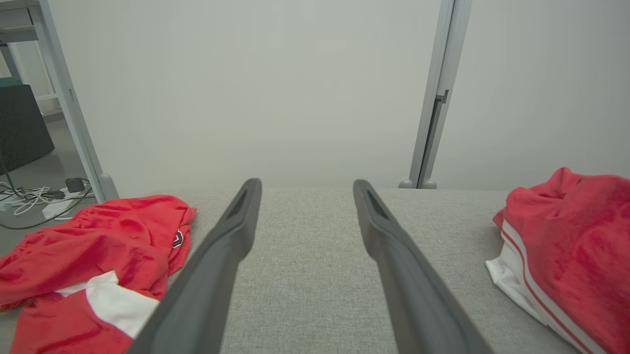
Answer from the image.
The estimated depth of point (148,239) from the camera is 25.8 centimetres.
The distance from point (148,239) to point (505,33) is 80.5 centimetres.
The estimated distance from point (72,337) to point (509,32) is 87.9 centimetres.
